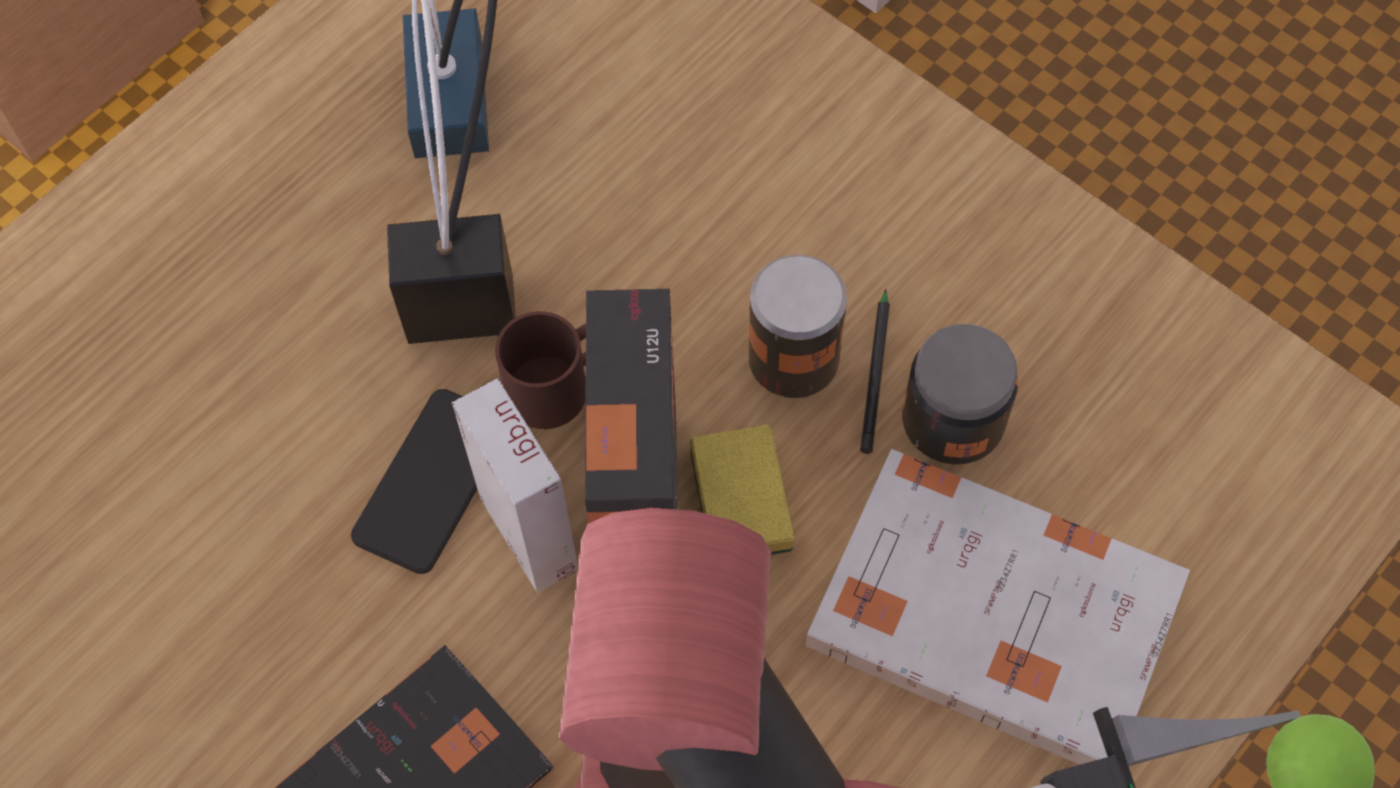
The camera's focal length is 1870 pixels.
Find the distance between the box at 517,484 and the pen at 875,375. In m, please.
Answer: approx. 0.35 m
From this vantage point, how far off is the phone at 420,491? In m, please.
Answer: approx. 1.47 m
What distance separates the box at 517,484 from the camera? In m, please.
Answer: approx. 1.28 m
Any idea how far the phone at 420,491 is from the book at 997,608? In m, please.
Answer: approx. 0.45 m
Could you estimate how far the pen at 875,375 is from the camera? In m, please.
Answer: approx. 1.50 m
